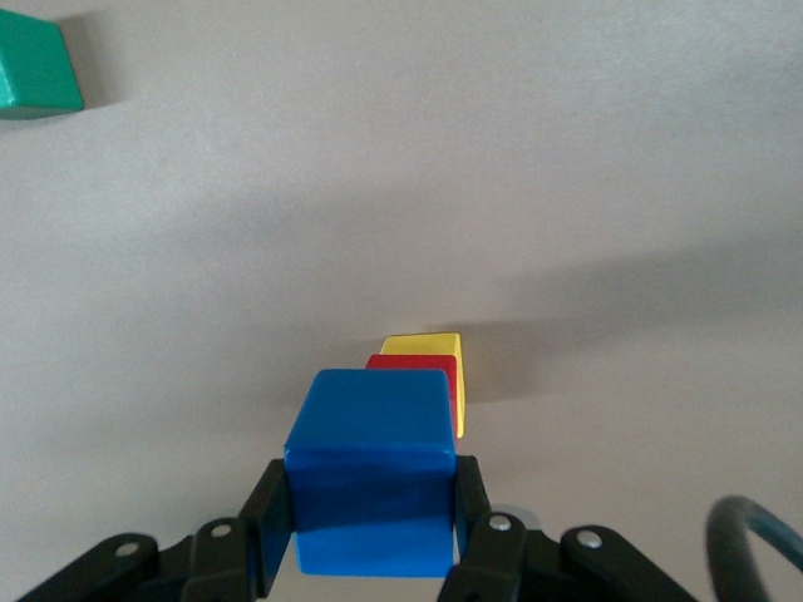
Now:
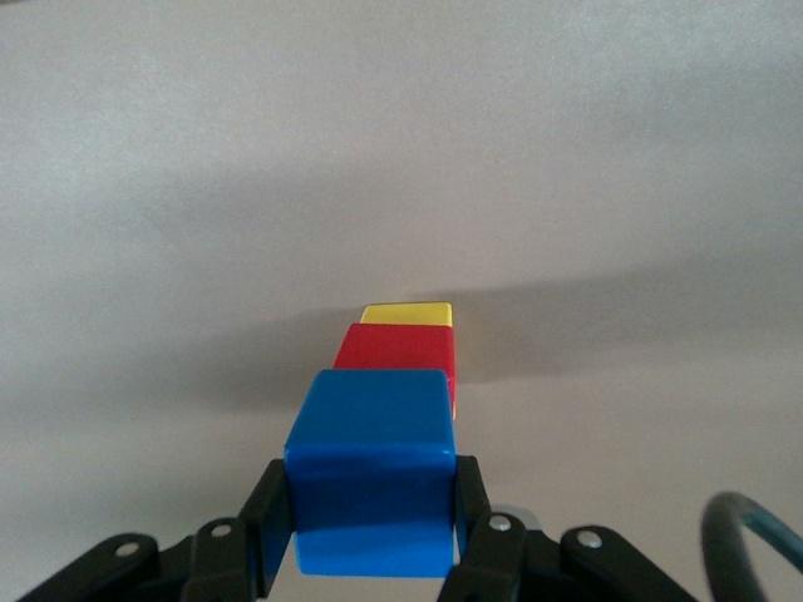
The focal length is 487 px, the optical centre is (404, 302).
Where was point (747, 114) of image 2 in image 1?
[705, 158]
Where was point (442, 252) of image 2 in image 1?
[445, 288]
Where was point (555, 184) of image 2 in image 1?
[540, 226]
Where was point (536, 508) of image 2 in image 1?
[545, 515]
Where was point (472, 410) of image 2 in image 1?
[480, 426]
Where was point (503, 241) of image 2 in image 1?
[498, 276]
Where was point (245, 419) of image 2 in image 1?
[281, 437]
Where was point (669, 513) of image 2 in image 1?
[672, 519]
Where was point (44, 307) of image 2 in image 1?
[113, 345]
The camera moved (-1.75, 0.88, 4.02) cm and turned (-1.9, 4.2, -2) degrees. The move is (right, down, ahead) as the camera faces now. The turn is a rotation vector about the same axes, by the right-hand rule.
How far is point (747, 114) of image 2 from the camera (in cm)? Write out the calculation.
In image 1: (705, 158)
Lens distortion: small
Without the rotation = (705, 158) rotated by (1.9, -4.2, 2) degrees = (665, 156)
Disparity in x = 665 - 747 = -82 px
Pixels from centre = 665 - 404 = 261 px
Depth = (focal length * move right - pixels from centre * move ahead) / disparity = (487 * (-1.75) - 261 * 4.02) / (-82) = (-852.25 - 1049.22) / (-82) = -1901.47 / (-82) = 23.2 cm
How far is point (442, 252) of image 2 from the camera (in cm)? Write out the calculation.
In image 1: (445, 288)
Lens distortion: small
Without the rotation = (445, 288) rotated by (1.9, -4.2, 2) degrees = (410, 273)
Disparity in x = 410 - 442 = -32 px
Pixels from centre = 410 - 404 = 6 px
Depth = (focal length * move right - pixels from centre * move ahead) / disparity = (487 * (-1.75) - 6 * 4.02) / (-32) = (-852.25 - 24.12) / (-32) = -876.37 / (-32) = 27.4 cm
